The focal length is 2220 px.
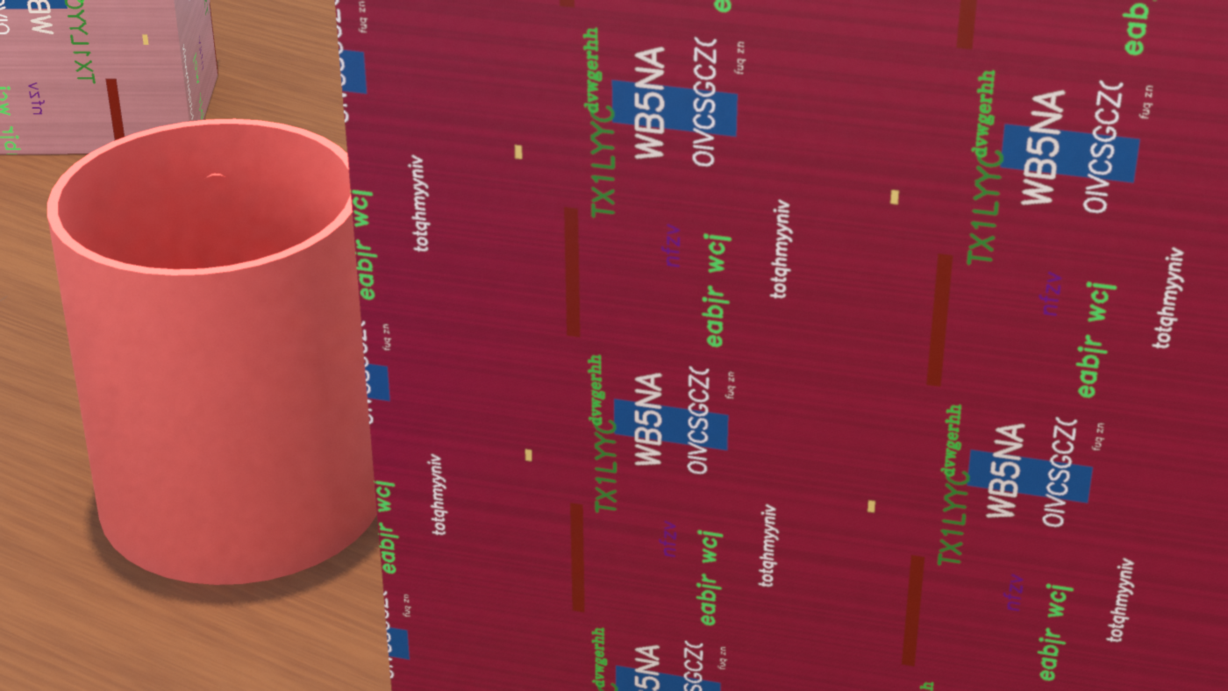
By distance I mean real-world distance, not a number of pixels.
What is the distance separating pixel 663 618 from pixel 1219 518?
0.13 meters

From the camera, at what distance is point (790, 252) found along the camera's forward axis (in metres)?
0.47

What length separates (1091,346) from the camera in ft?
1.51

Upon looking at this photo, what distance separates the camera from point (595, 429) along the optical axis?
0.50 metres

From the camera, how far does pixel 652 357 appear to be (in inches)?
19.23

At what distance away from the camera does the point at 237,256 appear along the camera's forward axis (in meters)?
0.72

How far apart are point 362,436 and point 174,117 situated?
0.862ft

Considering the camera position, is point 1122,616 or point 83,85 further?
point 83,85

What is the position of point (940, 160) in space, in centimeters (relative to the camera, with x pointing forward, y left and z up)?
(44.4, -6.5, 3.7)

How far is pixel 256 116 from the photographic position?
0.93 m

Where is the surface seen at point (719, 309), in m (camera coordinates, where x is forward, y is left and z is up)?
(0.477, -0.023, 0.008)

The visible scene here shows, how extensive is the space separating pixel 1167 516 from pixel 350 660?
0.27 meters

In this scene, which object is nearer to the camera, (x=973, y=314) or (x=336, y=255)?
(x=973, y=314)

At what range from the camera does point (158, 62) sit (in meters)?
0.88

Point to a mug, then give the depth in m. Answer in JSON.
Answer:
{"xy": [220, 352], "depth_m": 0.635}

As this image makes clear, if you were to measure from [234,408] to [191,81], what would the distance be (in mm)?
293

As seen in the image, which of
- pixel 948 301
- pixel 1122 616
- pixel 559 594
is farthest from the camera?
pixel 559 594

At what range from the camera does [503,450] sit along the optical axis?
0.51m
